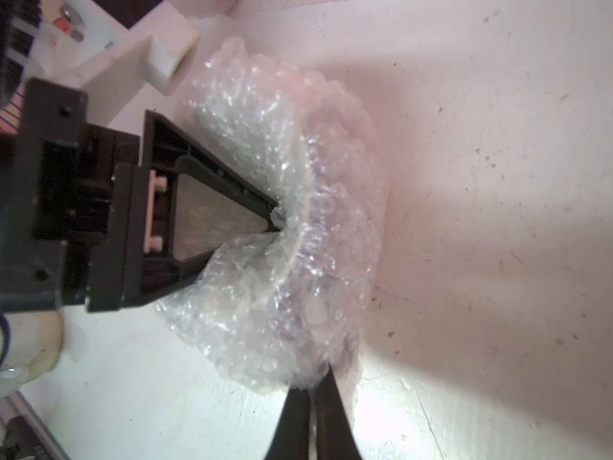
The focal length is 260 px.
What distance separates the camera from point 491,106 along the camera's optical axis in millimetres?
142

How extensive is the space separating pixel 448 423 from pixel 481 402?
0.063 feet

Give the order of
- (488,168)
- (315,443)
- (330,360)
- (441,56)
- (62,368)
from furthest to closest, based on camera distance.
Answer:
(62,368) → (441,56) → (488,168) → (330,360) → (315,443)

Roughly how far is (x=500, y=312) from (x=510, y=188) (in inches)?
2.37

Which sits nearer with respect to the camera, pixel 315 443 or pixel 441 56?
pixel 315 443

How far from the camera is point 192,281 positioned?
0.10 metres

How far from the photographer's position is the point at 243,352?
8.9 cm

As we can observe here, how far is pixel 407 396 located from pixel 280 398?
84 mm

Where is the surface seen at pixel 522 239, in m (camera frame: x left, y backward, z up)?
(-0.110, -0.125, -0.005)

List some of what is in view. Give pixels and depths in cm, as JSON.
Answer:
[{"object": "white mug", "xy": [32, 339], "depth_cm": 29.4}]

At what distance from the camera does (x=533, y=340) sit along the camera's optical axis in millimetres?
117

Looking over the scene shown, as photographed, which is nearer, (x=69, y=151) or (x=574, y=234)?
(x=69, y=151)

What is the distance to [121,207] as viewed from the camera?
0.09 m

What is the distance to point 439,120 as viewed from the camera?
0.15m

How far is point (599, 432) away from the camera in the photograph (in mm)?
103

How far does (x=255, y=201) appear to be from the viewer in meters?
0.13

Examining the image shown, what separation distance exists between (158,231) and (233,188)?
3.7cm

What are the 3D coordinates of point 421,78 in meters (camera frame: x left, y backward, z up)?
(-0.075, -0.164, 0.092)
